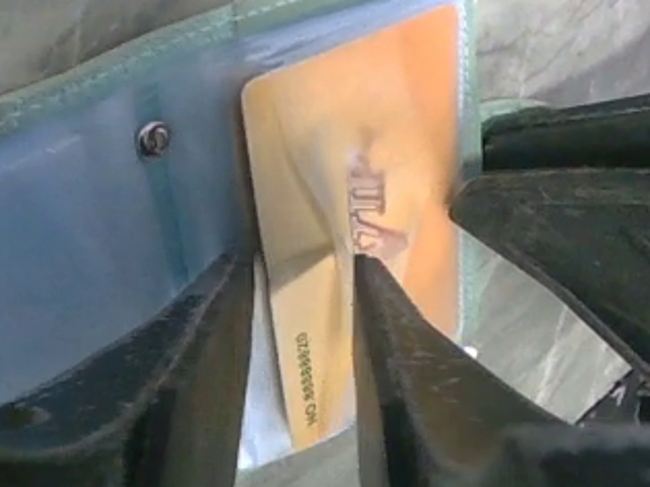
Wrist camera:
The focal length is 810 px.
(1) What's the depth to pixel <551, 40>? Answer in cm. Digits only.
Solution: 20.0
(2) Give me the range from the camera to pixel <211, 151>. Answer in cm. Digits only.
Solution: 14.1
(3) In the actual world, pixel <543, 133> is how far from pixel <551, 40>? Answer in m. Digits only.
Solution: 0.034
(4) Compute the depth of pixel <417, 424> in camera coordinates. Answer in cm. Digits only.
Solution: 7.5
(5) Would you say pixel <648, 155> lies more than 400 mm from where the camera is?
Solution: No
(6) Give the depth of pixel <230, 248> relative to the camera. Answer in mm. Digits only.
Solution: 151
